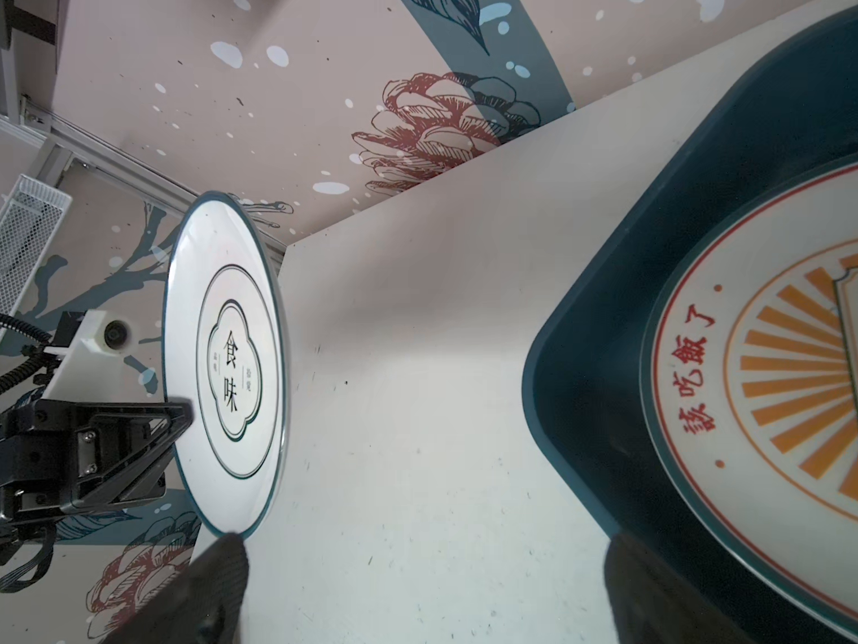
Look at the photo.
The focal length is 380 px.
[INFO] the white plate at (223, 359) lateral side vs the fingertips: left
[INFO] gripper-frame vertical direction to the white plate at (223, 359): down
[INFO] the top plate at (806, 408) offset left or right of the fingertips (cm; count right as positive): 16.1
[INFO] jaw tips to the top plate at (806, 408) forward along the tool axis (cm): 6.6
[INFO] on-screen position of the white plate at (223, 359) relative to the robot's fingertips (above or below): above
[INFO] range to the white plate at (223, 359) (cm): 23.4
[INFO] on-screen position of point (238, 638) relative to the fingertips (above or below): below
